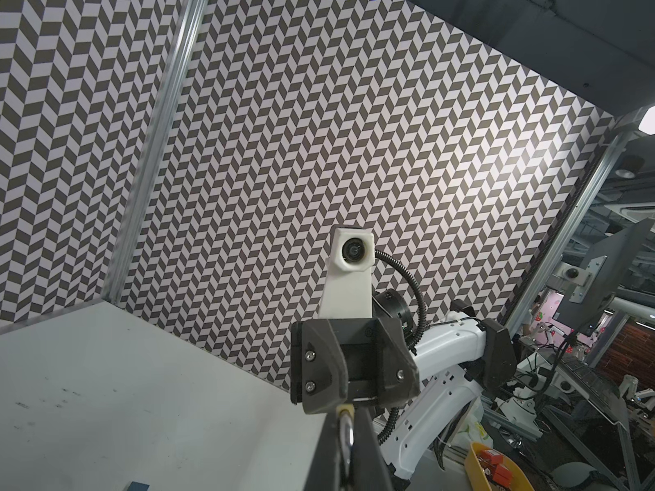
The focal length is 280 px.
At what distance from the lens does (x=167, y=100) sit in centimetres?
71.7

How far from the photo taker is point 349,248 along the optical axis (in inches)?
9.07

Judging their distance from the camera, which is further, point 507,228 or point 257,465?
point 507,228

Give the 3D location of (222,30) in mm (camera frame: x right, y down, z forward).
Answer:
(-246, -476, 713)

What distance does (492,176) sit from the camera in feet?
2.252

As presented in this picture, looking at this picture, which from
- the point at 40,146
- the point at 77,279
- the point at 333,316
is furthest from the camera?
the point at 77,279

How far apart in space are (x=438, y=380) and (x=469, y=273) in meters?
0.350

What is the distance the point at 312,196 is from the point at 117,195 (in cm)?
47.6

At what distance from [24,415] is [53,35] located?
55.4 cm

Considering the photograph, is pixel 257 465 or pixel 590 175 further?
pixel 590 175

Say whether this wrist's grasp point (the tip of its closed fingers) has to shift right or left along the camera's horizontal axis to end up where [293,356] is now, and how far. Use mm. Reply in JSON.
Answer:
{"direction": "left", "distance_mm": 31}

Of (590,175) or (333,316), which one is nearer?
(333,316)

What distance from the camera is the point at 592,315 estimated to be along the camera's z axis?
52.4 centimetres

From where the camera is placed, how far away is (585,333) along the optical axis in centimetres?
50.1

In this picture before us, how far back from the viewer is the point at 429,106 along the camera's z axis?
0.686 meters

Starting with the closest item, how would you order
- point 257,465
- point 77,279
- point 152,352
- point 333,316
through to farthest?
point 333,316, point 257,465, point 152,352, point 77,279

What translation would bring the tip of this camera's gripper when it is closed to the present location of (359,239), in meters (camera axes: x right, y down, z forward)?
(0.024, -0.062, 0.137)

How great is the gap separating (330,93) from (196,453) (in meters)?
0.767

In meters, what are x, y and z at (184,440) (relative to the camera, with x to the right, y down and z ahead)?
(-0.259, 0.330, 0.479)

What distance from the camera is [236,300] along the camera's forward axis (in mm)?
781

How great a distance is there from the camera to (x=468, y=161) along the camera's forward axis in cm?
68.8

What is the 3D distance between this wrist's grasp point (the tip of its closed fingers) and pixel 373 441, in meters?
0.021

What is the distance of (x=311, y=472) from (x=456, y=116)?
77.8 centimetres

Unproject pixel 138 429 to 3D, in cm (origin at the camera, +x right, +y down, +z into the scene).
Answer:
(-32.7, 29.9, 46.5)

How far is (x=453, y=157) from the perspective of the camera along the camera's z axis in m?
0.691

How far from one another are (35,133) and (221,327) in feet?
1.727

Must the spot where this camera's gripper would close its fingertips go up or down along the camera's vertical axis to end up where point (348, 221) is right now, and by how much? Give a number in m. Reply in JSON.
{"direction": "up", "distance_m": 0.112}
